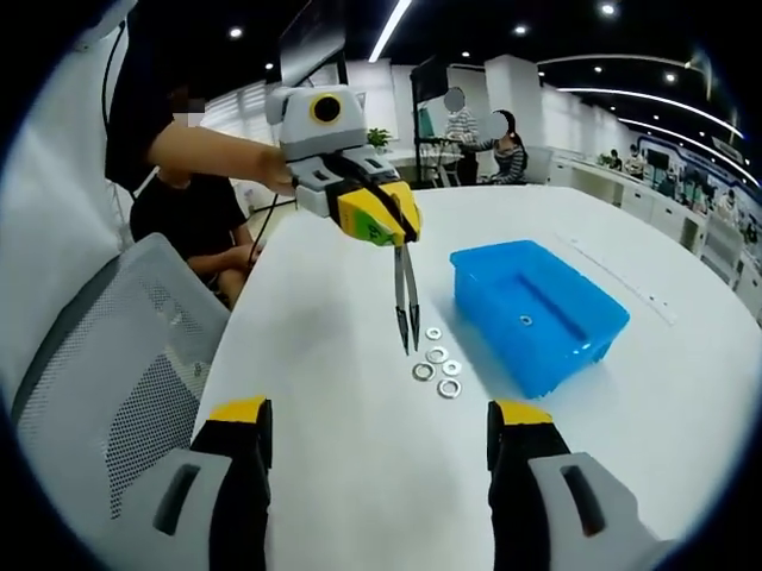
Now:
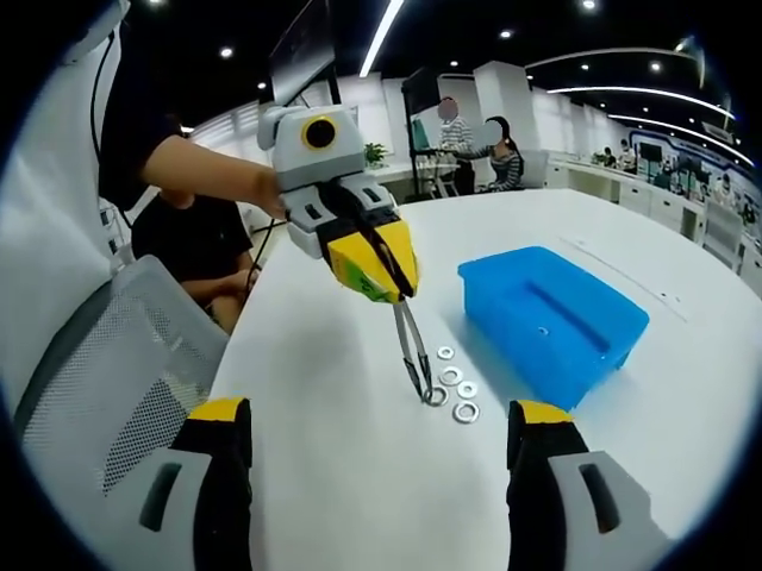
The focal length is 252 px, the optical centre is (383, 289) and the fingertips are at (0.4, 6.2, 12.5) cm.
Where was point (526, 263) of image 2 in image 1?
[517, 256]
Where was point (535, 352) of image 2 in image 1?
[517, 339]
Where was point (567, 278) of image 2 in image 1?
[554, 273]
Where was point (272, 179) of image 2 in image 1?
[276, 155]
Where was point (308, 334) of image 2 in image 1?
[305, 314]
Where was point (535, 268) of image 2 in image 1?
[524, 261]
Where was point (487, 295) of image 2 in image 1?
[477, 283]
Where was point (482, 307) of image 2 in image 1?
[471, 294]
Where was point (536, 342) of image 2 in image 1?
[519, 329]
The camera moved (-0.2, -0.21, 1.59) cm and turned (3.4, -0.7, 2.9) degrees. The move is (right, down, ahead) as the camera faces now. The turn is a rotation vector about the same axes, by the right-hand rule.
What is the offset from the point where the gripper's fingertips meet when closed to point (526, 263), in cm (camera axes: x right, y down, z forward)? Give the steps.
Match in image 1: (517, 256)
Lens distortion: too large to triangulate
Estimated depth ≈ 25.8 cm
Right of the camera ≈ 16.7 cm
Down from the camera ≈ -3.0 cm
Offset = (right, down, depth) - fingertips = (16.7, -3.0, 25.8) - (0.4, 6.2, 12.5) = (16.3, -9.2, 13.3) cm
Would closing now pinch that exact spot? no
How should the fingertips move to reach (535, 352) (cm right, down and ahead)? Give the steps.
Match in image 1: (517, 339)
Lens distortion: too large to triangulate
Estimated depth ≈ 15.0 cm
Right of the camera ≈ 10.7 cm
Down from the camera ≈ 4.4 cm
Offset = (right, down, depth) - fingertips = (10.7, 4.4, 15.0) - (0.4, 6.2, 12.5) = (10.3, -1.8, 2.5) cm
Would closing now pinch that exact spot? no
